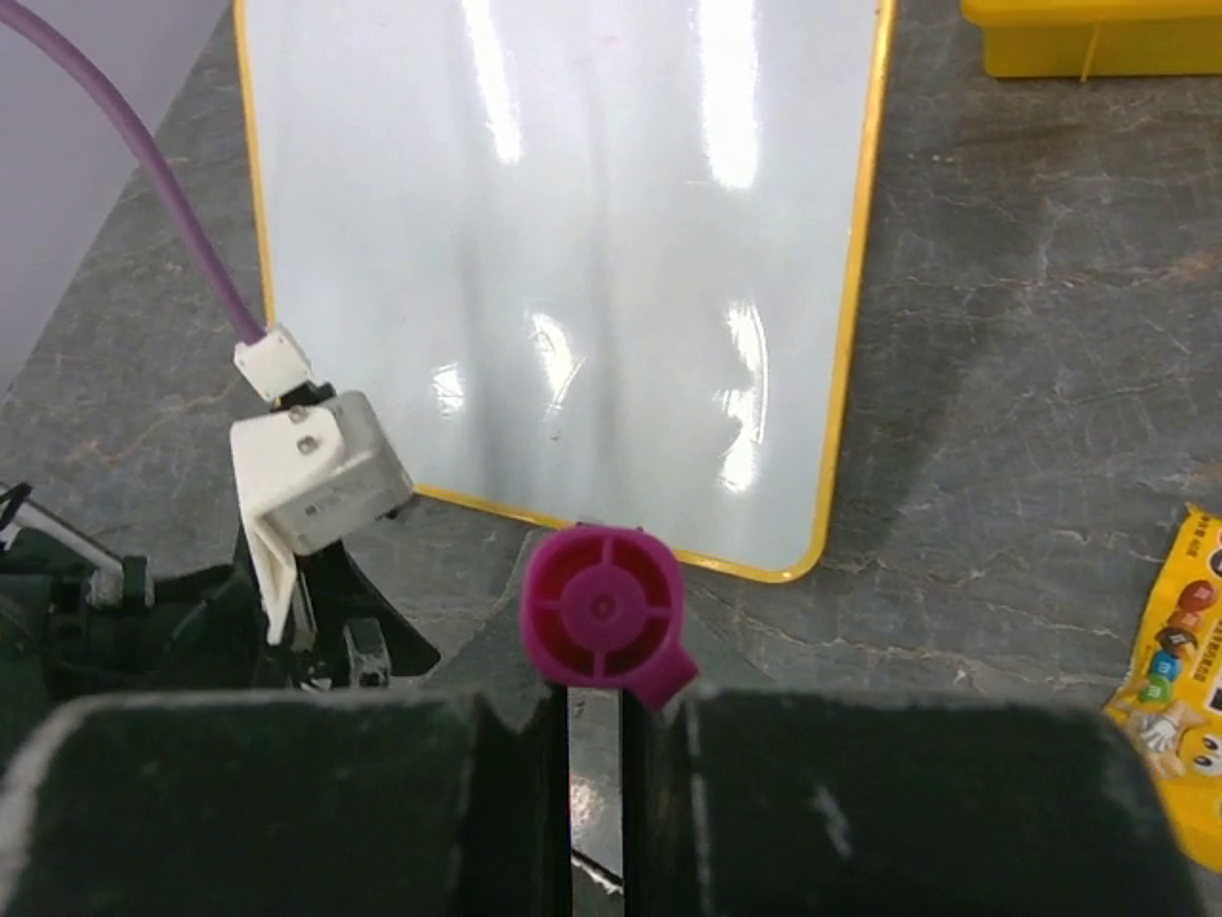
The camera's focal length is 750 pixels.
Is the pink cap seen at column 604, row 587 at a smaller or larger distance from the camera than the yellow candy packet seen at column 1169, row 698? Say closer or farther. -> Closer
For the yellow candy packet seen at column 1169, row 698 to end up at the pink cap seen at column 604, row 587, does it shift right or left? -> Left
